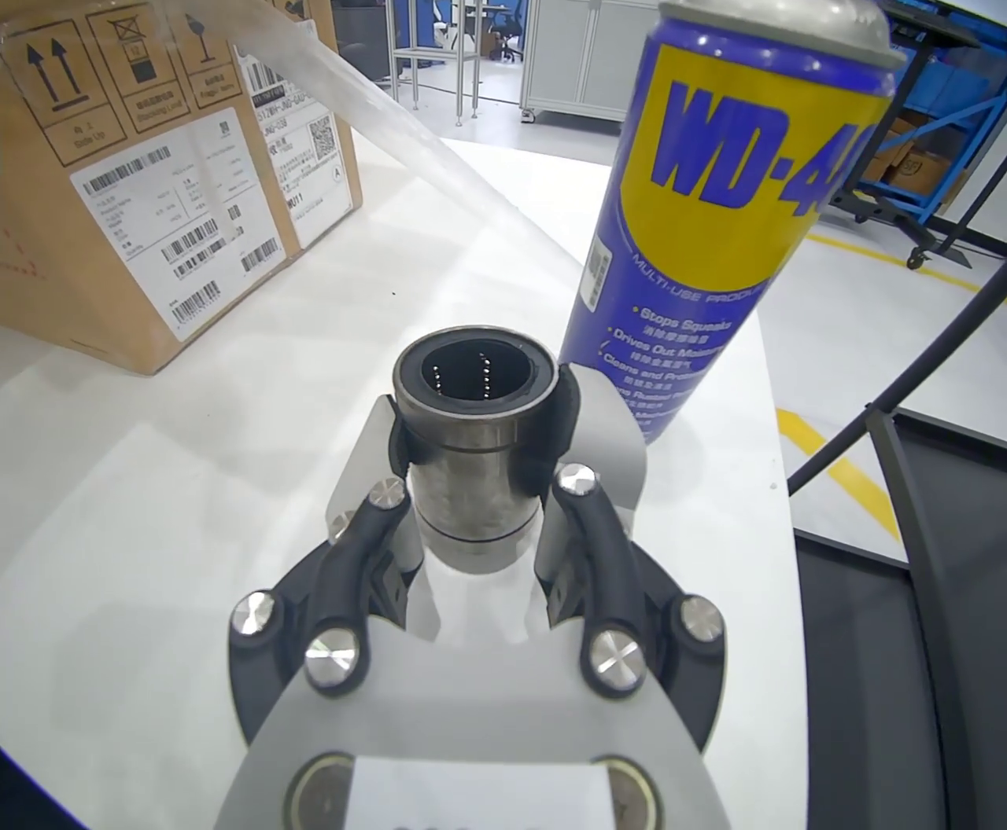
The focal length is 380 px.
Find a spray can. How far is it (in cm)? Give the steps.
Pixel: (710, 234)
Endpoints: (620, 140), (797, 246)
Apparent size = √((797 − 620)² + (246 − 140)²) = 206 px
Physical size ≈ 6.1 cm
Distance = focal length × physical size / apparent size = 380 × 6.1 / 206 = 11.3 cm
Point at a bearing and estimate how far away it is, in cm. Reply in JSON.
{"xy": [474, 438], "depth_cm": 9.7}
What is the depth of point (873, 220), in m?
2.074
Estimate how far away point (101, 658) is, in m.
0.124
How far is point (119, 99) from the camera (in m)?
0.147
